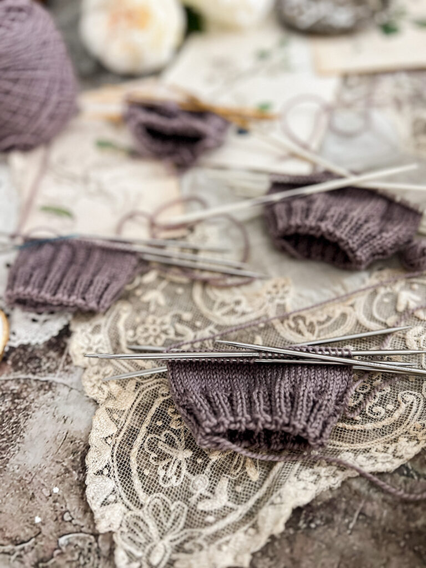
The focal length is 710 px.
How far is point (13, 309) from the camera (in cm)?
42.6
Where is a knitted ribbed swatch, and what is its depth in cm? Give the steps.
Pixel: (259, 402)
Opposite edges: (174, 400), (345, 404)
Size in pixels = √((345 - 174)² + (404 - 400)²) = 171 px
Actual size ≈ 8.8 cm
Depth = focal length · actual size / size in pixels = 710 · 8.8 / 171 = 36.5 cm
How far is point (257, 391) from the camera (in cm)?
36.8
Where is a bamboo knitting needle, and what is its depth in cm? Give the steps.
Pixel: (285, 196)
Opposite edges: (167, 221), (416, 165)
Size in pixels = √((416 - 167)² + (221 - 165)²) = 255 px
Actual size ≈ 15.8 cm
Depth = focal length · actual size / size in pixels = 710 · 15.8 / 255 = 44.0 cm
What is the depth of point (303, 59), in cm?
54.5
